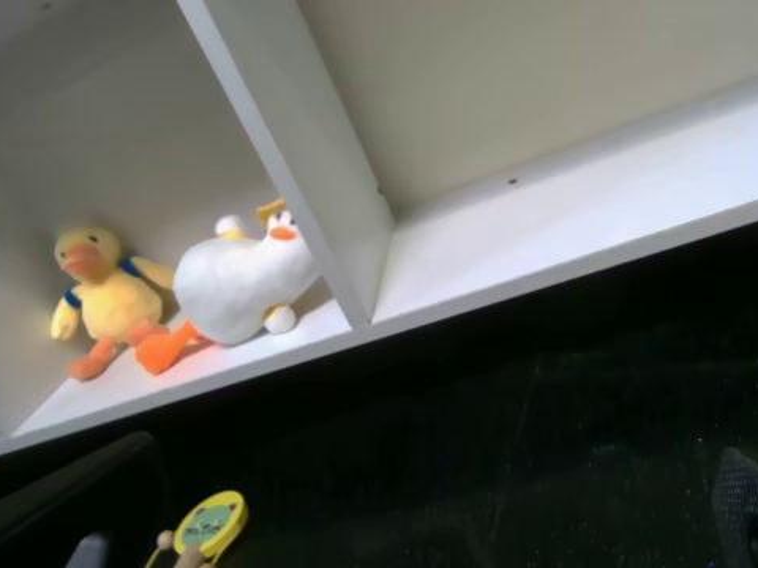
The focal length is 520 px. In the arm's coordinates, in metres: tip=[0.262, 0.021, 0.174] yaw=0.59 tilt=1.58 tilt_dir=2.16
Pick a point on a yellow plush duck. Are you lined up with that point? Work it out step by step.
Yellow plush duck: at (116, 298)
Spot straight below the gripper: below the image
Gap right in the image ≈ -0.296 m
Gap up in the image ≈ 0.311 m
Image right, in the arm's axes = (cos(yaw), sin(yaw)) = (cos(0.59), sin(0.59)) = (0.831, 0.556)
Image up, in the arm's axes = (-sin(yaw), cos(yaw)) = (-0.556, 0.831)
Move = gap right * image right + gap up * image up = -0.296 * (0.831, 0.556) + 0.311 * (-0.556, 0.831) = (-0.419, 0.094) m
Target = tip + move = (0.262, 0.021) + (-0.419, 0.094) = (-0.157, 0.115) m
Length of the move = sqrt((-0.419)^2 + 0.094^2) = 0.429 m
Lined up (within 0.02 m)? 0.429 >= 0.02, so no
